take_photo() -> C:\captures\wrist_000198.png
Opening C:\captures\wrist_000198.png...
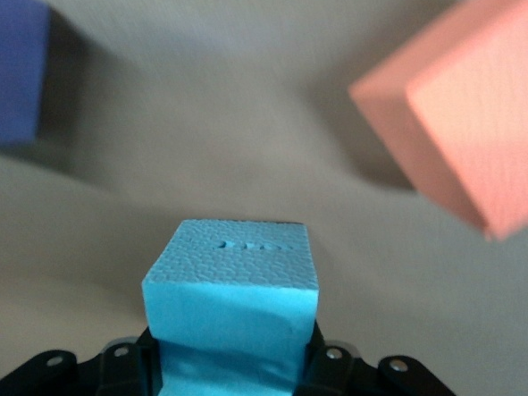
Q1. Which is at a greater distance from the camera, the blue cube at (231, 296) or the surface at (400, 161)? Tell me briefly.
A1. The surface at (400, 161), by depth.

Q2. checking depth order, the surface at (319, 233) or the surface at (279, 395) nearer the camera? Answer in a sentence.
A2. Pretty sure it's the surface at (279, 395).

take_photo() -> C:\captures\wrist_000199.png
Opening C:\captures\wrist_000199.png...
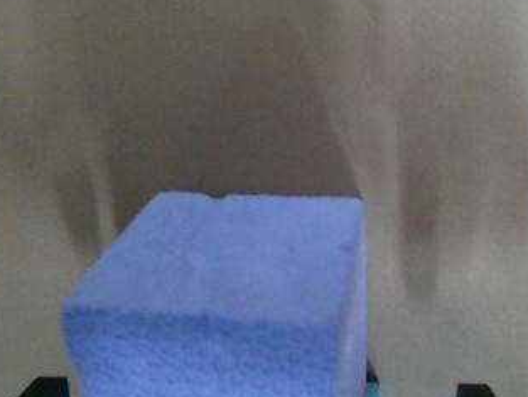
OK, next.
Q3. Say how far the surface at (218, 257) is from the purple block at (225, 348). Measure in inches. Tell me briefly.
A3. 1.0 in or so.

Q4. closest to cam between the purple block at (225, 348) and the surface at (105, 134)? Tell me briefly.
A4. Closer: the purple block at (225, 348)

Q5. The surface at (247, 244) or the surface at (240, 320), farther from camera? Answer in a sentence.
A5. It would be the surface at (247, 244).

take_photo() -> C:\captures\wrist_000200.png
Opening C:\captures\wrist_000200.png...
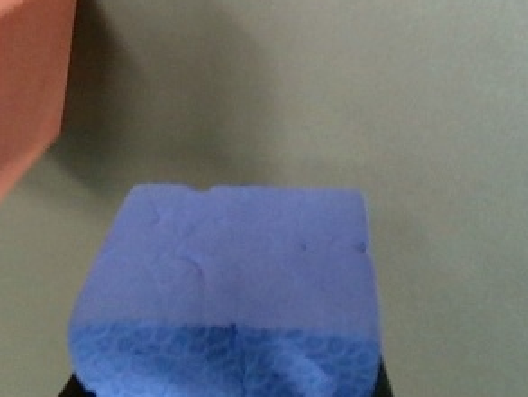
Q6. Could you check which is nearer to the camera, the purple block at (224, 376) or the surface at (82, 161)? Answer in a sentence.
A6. The nearer one is the purple block at (224, 376).

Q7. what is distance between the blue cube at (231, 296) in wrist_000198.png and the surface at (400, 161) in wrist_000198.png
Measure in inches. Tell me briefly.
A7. 3.7 in or so.

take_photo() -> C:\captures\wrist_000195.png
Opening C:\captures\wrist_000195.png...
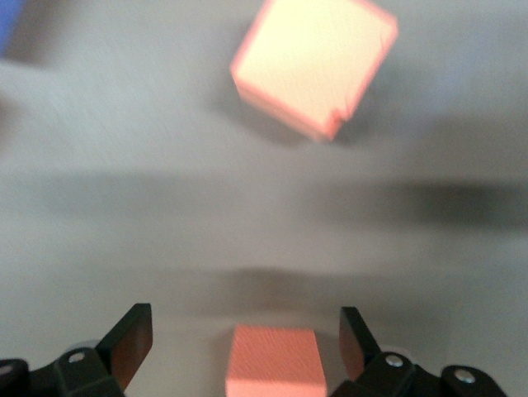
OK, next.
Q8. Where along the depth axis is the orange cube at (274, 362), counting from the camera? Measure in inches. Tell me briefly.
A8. About 8.3 in from the camera.

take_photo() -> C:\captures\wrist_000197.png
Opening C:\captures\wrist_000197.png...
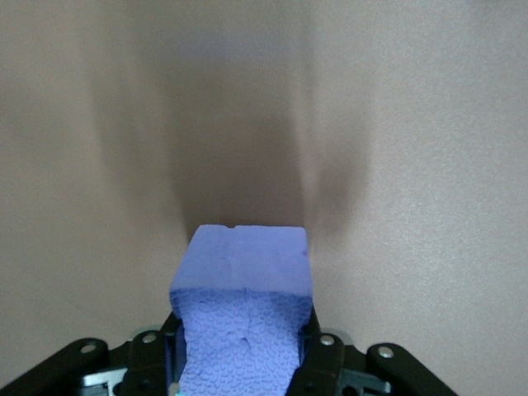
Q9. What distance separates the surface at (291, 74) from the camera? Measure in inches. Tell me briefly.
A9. 5.9 in or so.

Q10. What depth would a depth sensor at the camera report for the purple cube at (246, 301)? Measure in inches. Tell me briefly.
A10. Approximately 4.8 in.

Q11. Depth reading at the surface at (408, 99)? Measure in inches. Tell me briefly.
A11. Estimated at 5.7 in.

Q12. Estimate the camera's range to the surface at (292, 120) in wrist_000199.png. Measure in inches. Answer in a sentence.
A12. The camera is 6.7 in from the surface at (292, 120) in wrist_000199.png.

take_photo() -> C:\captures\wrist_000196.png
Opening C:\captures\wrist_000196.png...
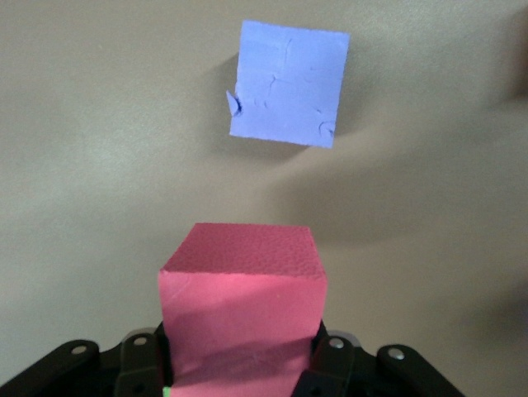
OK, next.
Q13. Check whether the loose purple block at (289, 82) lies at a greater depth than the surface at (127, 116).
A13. No.

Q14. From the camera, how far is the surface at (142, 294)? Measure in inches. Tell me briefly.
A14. Approximately 11.1 in.

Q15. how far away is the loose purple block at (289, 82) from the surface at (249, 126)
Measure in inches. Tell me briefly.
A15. ~1.3 in

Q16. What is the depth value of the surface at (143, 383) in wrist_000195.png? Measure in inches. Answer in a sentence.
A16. The camera is 10.0 in from the surface at (143, 383) in wrist_000195.png.

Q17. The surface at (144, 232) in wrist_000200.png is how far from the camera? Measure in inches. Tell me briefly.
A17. Roughly 6.0 in.

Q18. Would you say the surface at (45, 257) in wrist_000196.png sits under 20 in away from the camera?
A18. Yes.

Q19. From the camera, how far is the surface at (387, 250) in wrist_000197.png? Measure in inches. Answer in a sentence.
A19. The depth is 6.6 in.

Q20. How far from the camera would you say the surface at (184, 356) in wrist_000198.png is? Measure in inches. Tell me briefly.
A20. Estimated at 5.0 in.

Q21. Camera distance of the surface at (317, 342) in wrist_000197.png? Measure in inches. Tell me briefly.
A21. About 4.5 in.

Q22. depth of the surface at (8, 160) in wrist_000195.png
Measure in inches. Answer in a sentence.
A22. The camera is 8.8 in from the surface at (8, 160) in wrist_000195.png.

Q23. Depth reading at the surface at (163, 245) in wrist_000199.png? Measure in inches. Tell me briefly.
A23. Roughly 6.0 in from the viewpoint.

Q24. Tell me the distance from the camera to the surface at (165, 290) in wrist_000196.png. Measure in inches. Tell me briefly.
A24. Maybe 4.5 in.

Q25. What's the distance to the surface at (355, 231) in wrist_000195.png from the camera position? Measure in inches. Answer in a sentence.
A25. It's 9.0 in away.

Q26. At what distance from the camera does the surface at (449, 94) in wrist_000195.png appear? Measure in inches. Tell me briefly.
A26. Approximately 8.3 in.

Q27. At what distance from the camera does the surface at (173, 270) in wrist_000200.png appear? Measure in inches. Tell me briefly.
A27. Roughly 5.5 in.

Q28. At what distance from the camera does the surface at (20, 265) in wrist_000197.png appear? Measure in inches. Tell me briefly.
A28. Estimated at 9.1 in.

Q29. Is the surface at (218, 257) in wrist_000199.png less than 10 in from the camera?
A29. Yes.

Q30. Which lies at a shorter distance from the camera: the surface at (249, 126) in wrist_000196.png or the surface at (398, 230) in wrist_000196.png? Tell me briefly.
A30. Should be the surface at (249, 126) in wrist_000196.png.

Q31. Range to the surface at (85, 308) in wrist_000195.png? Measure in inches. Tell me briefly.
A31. Estimated at 9.5 in.

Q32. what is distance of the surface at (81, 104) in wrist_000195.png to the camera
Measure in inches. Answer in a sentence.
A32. It's roughly 8.5 in from the lens.

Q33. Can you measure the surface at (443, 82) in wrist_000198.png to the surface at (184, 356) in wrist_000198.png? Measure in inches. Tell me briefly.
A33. 4.8 in

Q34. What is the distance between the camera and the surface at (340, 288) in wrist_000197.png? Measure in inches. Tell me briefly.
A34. Estimated at 7.1 in.

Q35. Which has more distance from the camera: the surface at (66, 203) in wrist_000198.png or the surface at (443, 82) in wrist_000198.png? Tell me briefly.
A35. Farther: the surface at (66, 203) in wrist_000198.png

